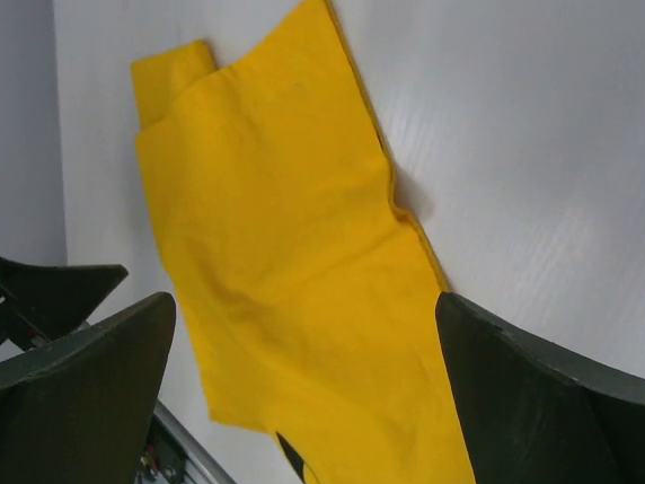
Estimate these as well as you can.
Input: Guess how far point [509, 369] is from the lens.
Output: ~9.8 centimetres
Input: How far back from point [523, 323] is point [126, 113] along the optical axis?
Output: ~21.1 centimetres
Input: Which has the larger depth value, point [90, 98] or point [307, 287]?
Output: point [90, 98]
